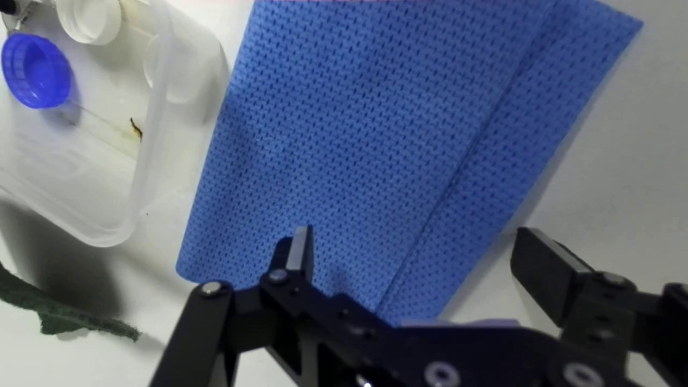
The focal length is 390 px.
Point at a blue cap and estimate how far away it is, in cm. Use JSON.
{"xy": [36, 71], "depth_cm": 22.5}
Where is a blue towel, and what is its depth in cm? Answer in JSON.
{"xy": [405, 102], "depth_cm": 16.2}
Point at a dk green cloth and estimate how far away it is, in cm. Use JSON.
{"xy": [75, 319], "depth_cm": 22.3}
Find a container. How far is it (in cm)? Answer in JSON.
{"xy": [87, 173], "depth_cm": 24.5}
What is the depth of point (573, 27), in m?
0.14
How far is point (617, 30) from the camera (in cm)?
13.8
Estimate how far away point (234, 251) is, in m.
0.21
